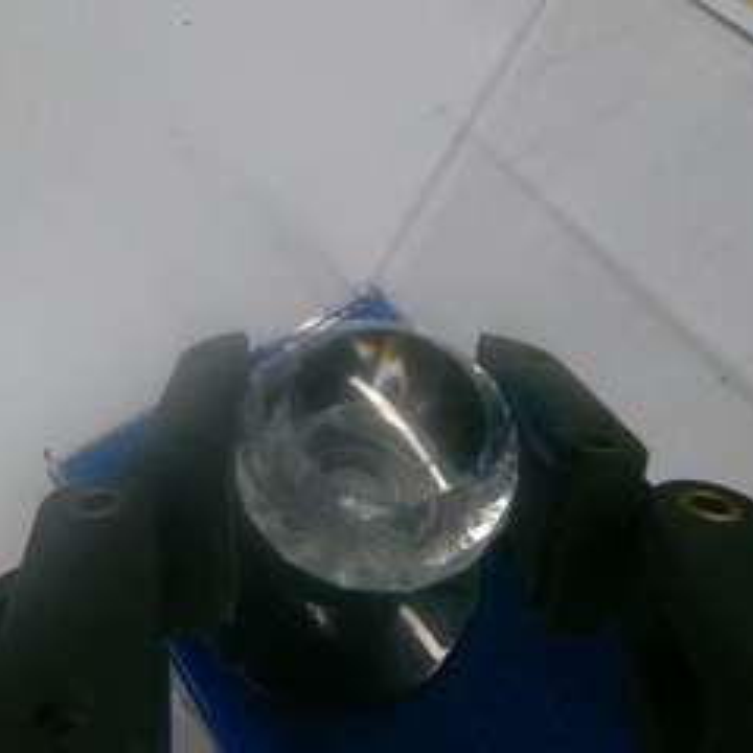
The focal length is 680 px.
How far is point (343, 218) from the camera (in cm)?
20.1
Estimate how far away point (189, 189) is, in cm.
20.2
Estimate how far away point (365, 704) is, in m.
0.097
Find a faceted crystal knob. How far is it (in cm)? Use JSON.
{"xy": [356, 525], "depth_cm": 8.1}
